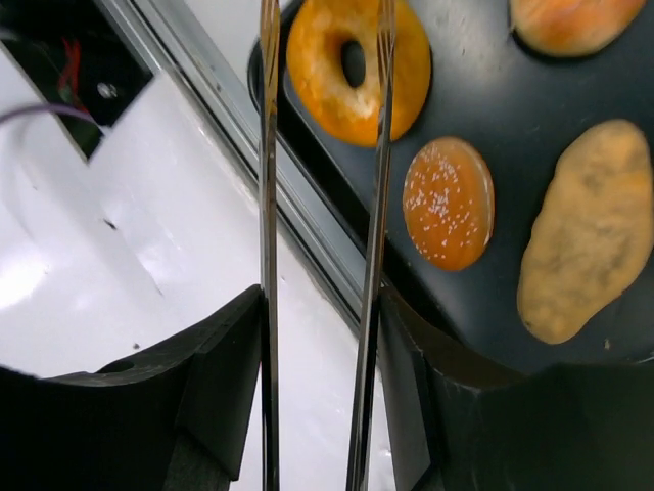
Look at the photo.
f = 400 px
the black tray seen at <480, 92> z distance from camera: 0.248 m.
measured depth of the spot at <123, 210>: 0.369 m.
the spot at <91, 110> z-depth: 0.345 m.
